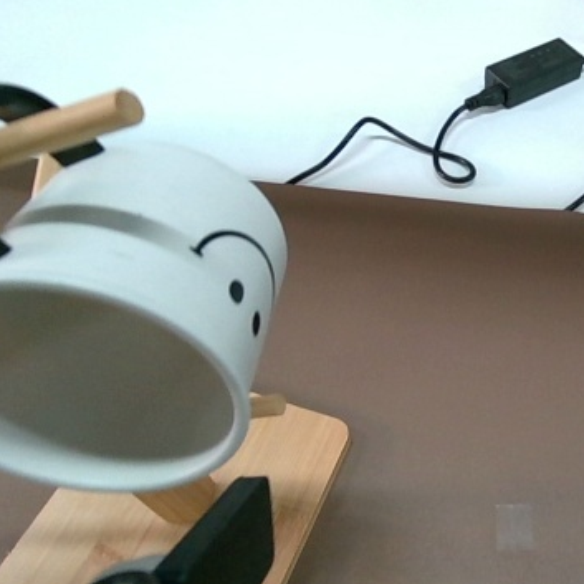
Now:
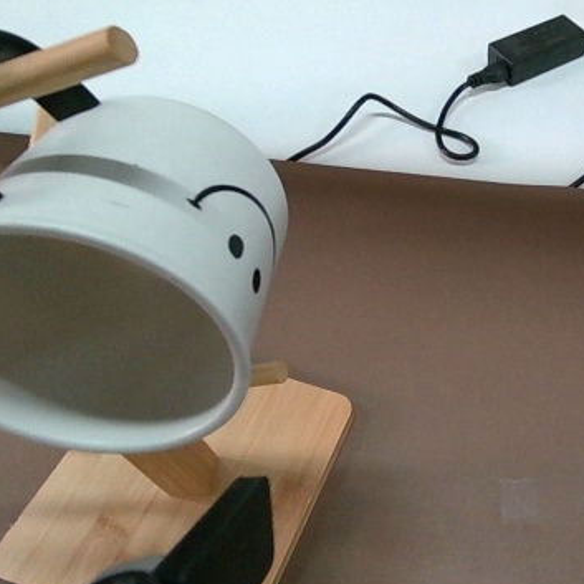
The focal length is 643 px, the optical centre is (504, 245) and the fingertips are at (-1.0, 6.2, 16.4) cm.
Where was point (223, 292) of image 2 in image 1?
[223, 337]
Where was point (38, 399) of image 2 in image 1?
[39, 439]
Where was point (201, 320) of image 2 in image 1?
[201, 365]
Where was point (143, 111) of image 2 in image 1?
[146, 158]
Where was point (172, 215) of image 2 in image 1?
[175, 265]
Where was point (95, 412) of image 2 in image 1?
[94, 451]
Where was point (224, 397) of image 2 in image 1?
[223, 438]
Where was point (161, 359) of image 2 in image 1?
[161, 398]
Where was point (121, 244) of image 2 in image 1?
[125, 295]
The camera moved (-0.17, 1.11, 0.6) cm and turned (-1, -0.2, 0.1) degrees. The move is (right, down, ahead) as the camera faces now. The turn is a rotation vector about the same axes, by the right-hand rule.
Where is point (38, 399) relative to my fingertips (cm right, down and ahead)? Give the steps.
Same point in image 1: (39, 439)
Lens distortion: small
Corrected for the turn = (39, 439) rotated by (1, 0.2, -0.1) degrees = (45, 427)
Shift in y = 427 − 399 = 28 px
Pixels from centre = 427 − 245 = 182 px
Depth = (focal length × move down − pixels from centre × move ahead) ÷ shift = (643 × 1.11 − 182 × 0.6) ÷ 28 = (713.73 − 109.2) ÷ 28 = 604.53 ÷ 28 = 21.6 cm
Right of the camera = (x − centre x) × depth ÷ focal length = (38 − 504) × 21.6 ÷ 643 = -15.7 cm
Down from the camera = (y − centre y) × depth ÷ focal length = (399 − 245) × 21.6 ÷ 643 = 5.2 cm
Offset = (right, down, depth) − fingertips = (-15.7, 5.2, 21.6) − (-1.0, 6.2, 16.4) = (-14.7, -1.0, 5.2) cm
Between the fingers? no
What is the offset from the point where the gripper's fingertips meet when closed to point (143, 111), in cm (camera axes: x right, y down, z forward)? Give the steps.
Same point in image 1: (146, 158)
Lens distortion: small
Corrected for the turn = (146, 158) rotated by (1, 0.2, -0.1) degrees = (148, 147)
Shift in y = 147 − 111 = 36 px
Pixels from centre = 147 − 245 = -98 px
Depth = (focal length × move down − pixels from centre × move ahead) ÷ shift = (643 × 1.11 − (-98) × 0.6) ÷ 36 = (713.73 − (-58.8)) ÷ 36 = 772.53 ÷ 36 = 21.5 cm
Right of the camera = (x − centre x) × depth ÷ focal length = (143 − 504) × 21.5 ÷ 643 = -12.1 cm
Down from the camera = (y − centre y) × depth ÷ focal length = (111 − 245) × 21.5 ÷ 643 = -4.5 cm
Offset = (right, down, depth) − fingertips = (-12.1, -4.5, 21.5) − (-1.0, 6.2, 16.4) = (-11.1, -10.7, 5.1) cm
Between the fingers? no
